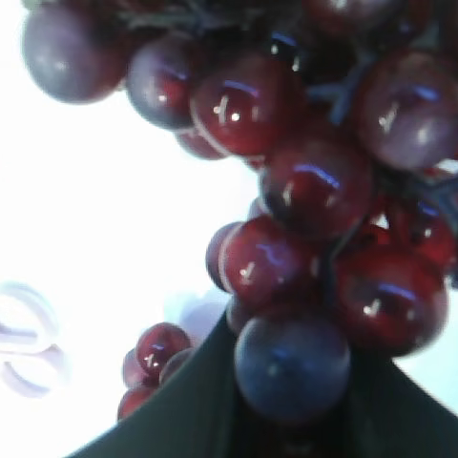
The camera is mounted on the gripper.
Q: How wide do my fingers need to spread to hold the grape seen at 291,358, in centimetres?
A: 1.8 centimetres
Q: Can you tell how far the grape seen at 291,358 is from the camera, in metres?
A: 0.071 metres
